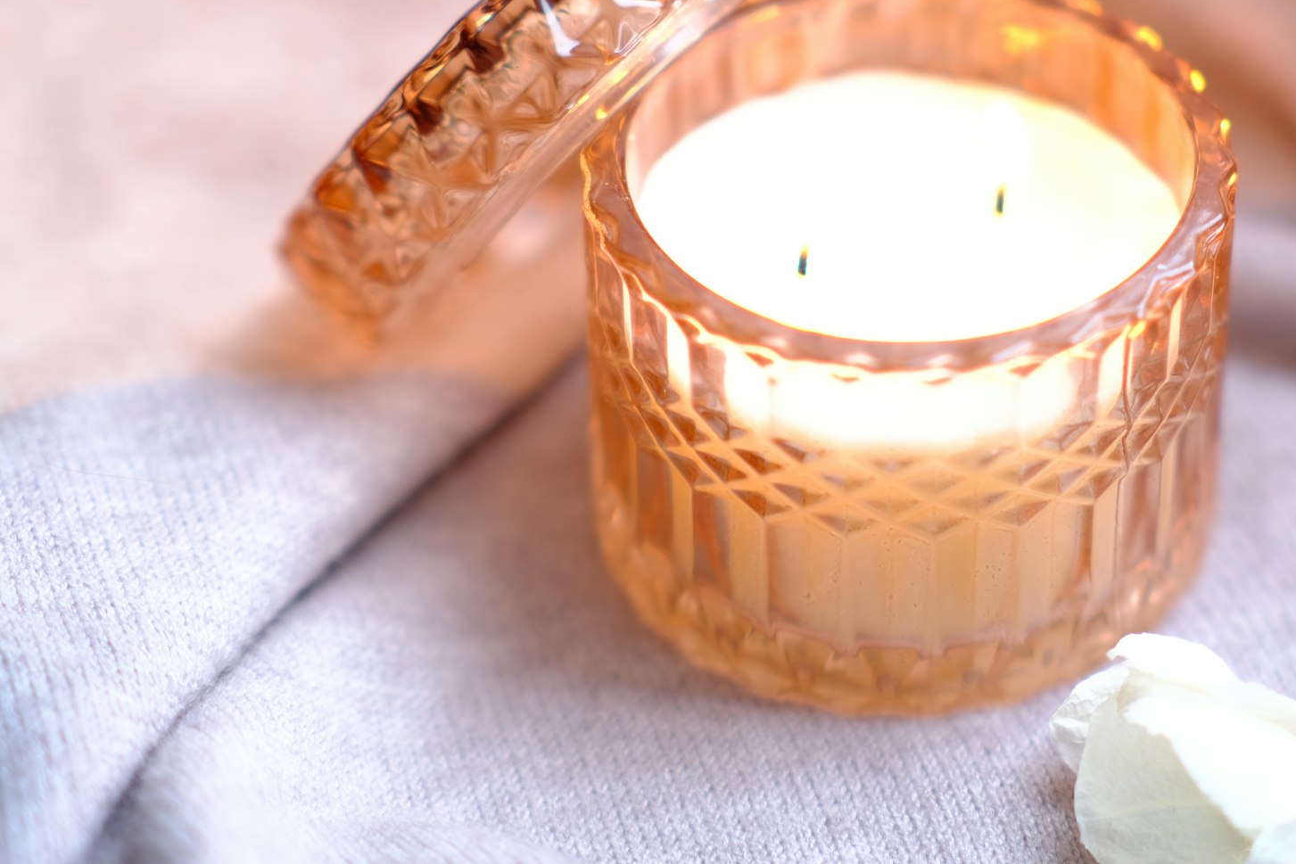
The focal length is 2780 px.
the depth at the textured glass lid near (535, 76)?
Options: 38.2 cm | 19.6 cm | 144.4 cm | 74.2 cm
38.2 cm
